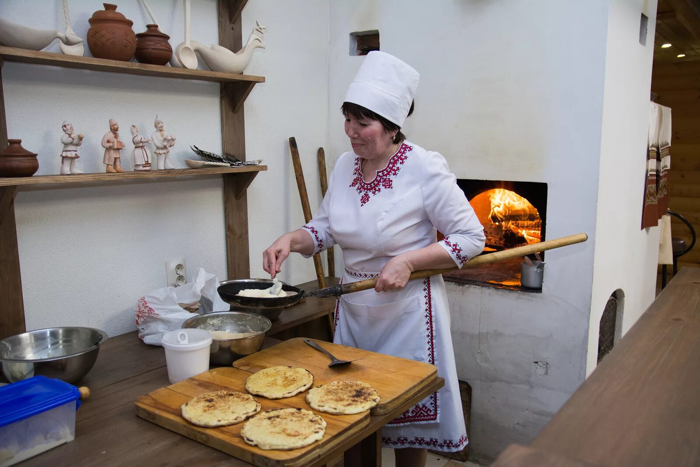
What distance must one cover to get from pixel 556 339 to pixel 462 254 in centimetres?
114

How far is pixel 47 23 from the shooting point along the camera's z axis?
196 cm

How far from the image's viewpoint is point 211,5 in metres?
2.54

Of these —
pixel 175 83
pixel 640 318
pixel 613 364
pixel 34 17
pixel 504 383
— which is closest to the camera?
pixel 613 364

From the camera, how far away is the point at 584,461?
1.69ft

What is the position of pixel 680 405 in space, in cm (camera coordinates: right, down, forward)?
(38, 20, 62)

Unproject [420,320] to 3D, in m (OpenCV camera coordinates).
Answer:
(0.25, 0.32, 1.99)

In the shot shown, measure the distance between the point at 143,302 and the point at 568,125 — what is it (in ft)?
6.71

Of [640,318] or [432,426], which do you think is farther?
[432,426]

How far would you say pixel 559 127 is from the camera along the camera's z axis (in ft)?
8.57

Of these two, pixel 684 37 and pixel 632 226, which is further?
pixel 684 37

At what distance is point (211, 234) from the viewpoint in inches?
105

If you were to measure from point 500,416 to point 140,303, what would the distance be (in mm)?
1929

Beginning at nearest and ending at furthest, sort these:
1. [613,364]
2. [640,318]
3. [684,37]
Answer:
[613,364], [640,318], [684,37]

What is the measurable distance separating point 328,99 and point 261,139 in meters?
0.65

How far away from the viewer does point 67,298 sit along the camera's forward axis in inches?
83.2

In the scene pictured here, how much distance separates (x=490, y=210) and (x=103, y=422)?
2.45 meters

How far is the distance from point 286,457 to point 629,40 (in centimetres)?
270

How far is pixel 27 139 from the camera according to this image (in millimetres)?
1943

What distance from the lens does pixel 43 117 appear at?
198 cm

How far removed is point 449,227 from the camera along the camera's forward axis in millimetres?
1921

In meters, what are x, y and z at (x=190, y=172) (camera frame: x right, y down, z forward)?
(-0.66, -0.25, 2.26)

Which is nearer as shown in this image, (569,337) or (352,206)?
(352,206)
